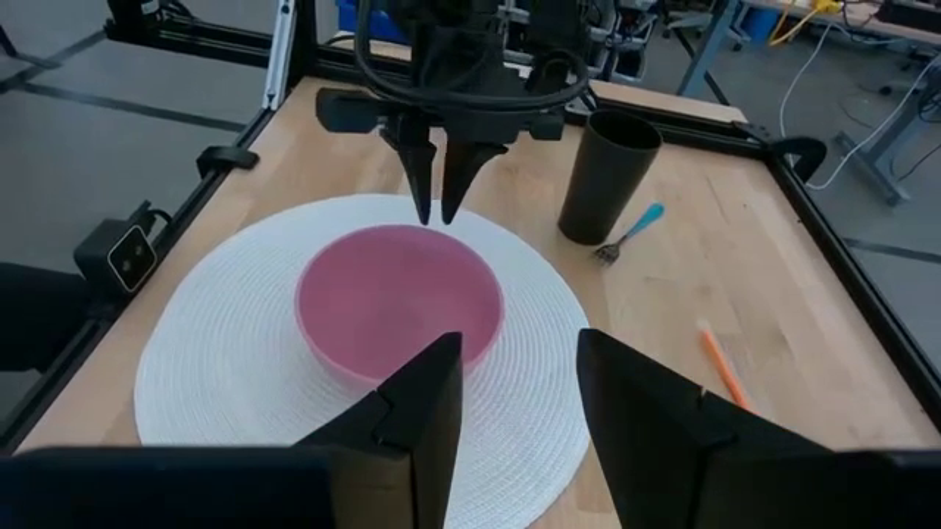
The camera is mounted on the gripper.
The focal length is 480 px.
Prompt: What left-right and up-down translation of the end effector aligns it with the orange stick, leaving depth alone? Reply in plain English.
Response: The move is 21.9 cm to the right and 18.1 cm down.

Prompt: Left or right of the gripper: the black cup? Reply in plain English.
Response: Right, judging by the image.

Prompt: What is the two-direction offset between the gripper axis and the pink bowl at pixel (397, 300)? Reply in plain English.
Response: To center the pink bowl at pixel (397, 300) on the tool axis, the gripper moves 7.3 cm to the left and 11.2 cm down.

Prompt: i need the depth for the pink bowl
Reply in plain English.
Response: Depth: 40.1 cm.

